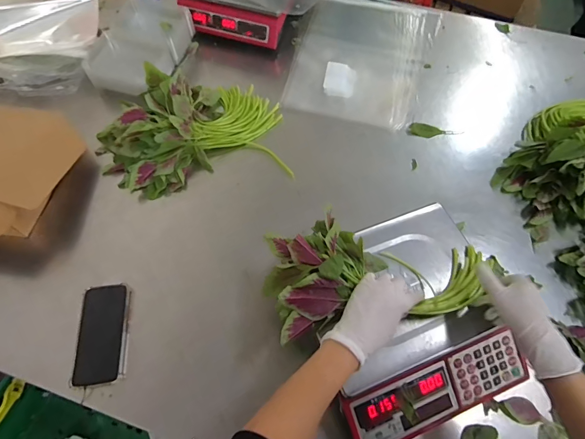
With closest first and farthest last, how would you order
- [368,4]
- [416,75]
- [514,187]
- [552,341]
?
1. [552,341]
2. [514,187]
3. [416,75]
4. [368,4]

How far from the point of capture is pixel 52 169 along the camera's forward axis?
0.701m

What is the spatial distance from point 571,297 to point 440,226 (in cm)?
29.7

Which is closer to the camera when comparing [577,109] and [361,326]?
[361,326]

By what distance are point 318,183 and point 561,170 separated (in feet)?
1.598

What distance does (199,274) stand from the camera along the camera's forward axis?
0.705 m

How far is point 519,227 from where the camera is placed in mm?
732

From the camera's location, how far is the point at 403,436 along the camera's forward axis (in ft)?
1.653

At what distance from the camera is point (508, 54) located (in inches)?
39.40

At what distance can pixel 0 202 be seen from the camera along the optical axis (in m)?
0.607

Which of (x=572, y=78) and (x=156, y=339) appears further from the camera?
(x=572, y=78)

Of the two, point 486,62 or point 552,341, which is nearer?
point 552,341

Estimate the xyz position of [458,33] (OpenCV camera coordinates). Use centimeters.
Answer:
(49.9, -55.9, 105.1)

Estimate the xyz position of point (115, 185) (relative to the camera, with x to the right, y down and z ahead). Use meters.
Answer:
(-0.392, -0.075, 0.774)

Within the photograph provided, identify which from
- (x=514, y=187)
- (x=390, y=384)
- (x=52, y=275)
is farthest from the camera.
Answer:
(x=514, y=187)

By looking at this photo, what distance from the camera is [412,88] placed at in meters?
0.935

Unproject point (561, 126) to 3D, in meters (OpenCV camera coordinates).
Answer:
(0.599, -0.207, 0.777)

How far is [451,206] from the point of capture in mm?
770

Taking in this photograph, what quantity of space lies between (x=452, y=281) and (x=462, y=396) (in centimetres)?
17.0

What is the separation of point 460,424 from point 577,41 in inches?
45.39

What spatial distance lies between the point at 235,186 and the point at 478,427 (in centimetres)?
61.4

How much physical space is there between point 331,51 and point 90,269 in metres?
0.849

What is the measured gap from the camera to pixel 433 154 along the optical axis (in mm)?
818
